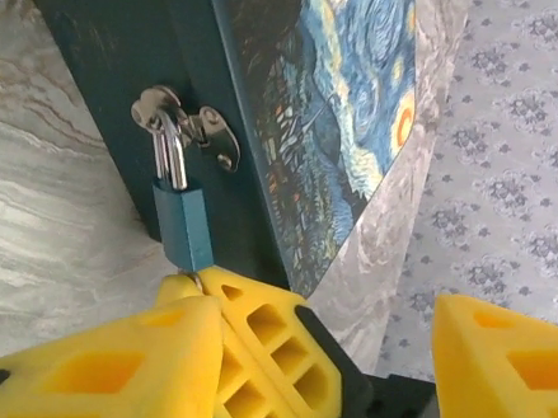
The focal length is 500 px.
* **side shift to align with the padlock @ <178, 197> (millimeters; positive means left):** 41
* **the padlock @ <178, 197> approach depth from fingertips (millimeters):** 48
